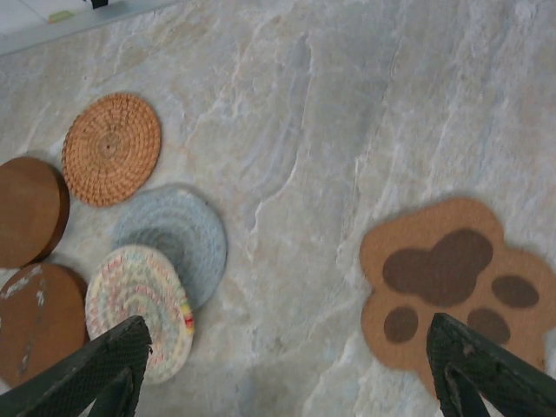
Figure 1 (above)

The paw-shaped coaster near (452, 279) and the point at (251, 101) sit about 8 inches from each other.
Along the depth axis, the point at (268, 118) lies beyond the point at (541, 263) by 3 inches.
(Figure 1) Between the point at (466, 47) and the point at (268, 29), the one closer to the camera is the point at (466, 47).
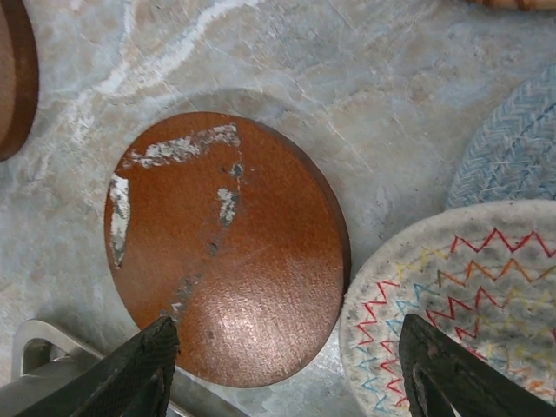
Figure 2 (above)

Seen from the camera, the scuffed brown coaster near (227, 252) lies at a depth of 5 inches.
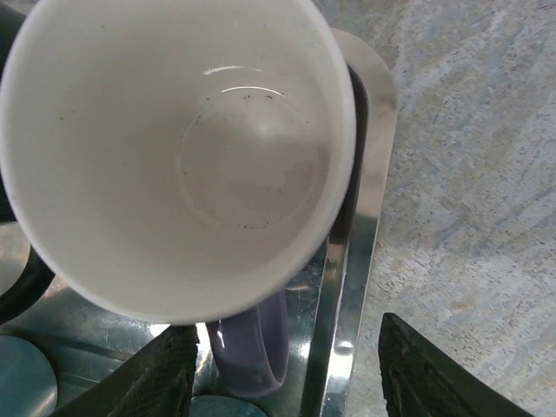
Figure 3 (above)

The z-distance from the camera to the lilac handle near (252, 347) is 4 inches.
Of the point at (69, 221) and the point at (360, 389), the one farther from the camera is the point at (360, 389).
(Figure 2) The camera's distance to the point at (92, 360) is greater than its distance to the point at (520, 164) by 3 inches.
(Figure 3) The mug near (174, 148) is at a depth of 5 inches.
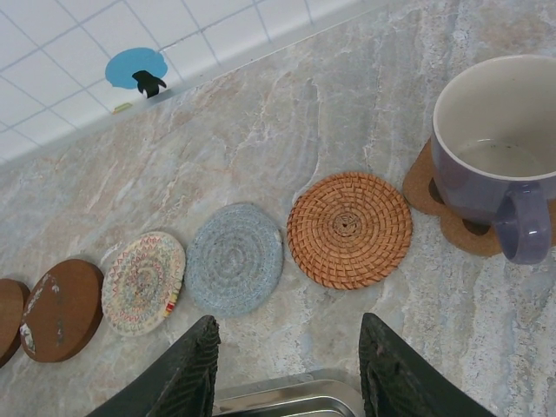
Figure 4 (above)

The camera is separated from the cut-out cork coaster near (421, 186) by 11 inches.
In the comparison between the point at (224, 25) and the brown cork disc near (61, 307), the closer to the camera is the brown cork disc near (61, 307).
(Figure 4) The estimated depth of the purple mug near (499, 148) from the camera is 10 inches.
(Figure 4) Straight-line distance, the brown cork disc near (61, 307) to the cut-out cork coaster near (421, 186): 15 inches.
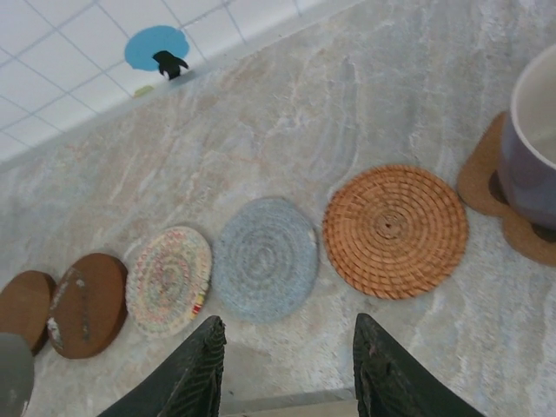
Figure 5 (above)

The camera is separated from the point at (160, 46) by 17 inches.
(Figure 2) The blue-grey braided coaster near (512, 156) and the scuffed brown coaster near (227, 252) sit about 4 inches from each other.
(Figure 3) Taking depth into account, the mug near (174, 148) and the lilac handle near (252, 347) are 3 inches apart.
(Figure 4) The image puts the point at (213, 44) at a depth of 18 inches.
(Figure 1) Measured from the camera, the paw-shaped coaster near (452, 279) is 8 inches away.
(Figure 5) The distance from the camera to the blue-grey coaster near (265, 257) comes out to 12 inches.
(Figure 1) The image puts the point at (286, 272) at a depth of 10 inches.
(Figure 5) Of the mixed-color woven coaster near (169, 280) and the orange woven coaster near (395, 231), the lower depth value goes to the orange woven coaster.
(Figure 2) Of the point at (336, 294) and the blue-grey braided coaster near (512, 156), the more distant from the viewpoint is the point at (336, 294).
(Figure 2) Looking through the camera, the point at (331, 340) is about 5 inches away.
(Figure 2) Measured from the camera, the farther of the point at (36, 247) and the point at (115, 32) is the point at (36, 247).
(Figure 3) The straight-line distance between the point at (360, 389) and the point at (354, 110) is 6 inches.
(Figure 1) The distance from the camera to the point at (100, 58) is 13 inches.
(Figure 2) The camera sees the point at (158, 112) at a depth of 6 inches.
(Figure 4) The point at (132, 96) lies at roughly 20 inches from the camera.
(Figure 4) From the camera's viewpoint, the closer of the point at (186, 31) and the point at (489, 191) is the point at (489, 191).
